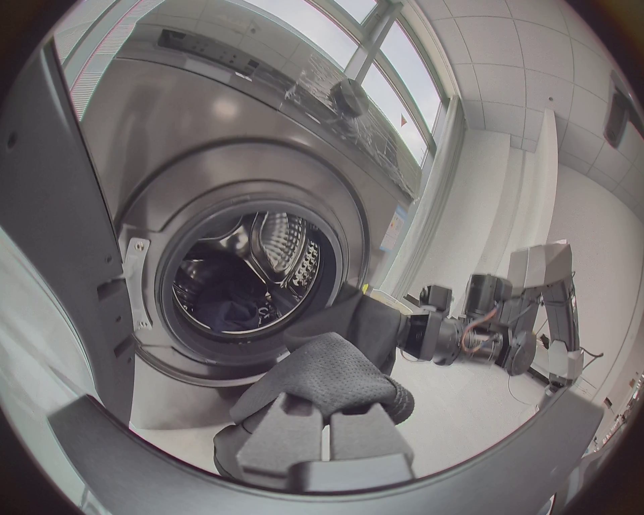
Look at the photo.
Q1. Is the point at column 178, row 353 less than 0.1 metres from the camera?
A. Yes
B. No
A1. B

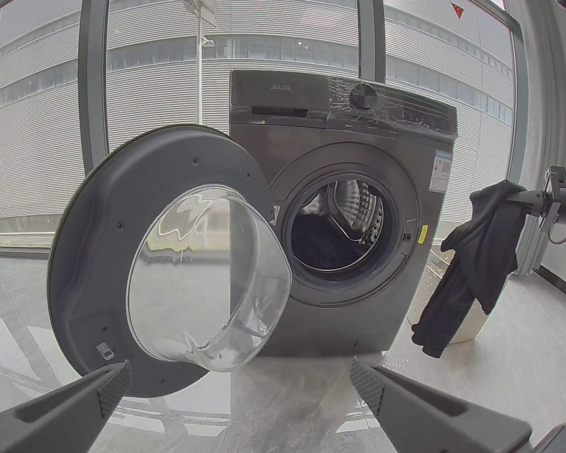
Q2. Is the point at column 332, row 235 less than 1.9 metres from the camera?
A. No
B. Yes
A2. B

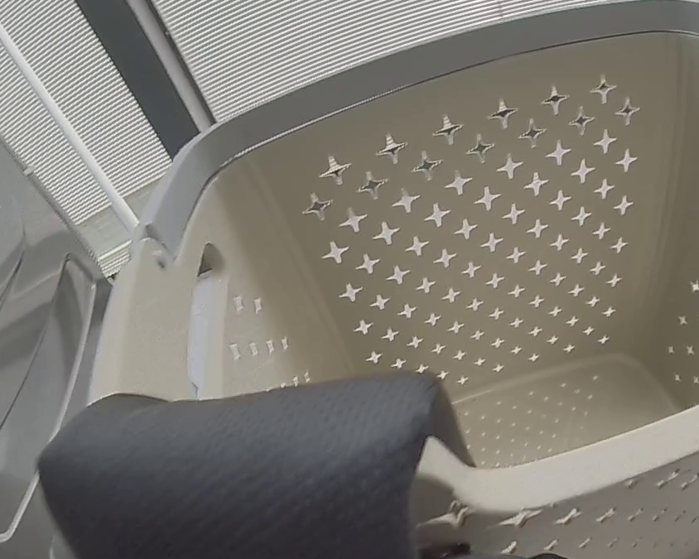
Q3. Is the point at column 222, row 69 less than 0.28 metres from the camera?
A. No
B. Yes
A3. A

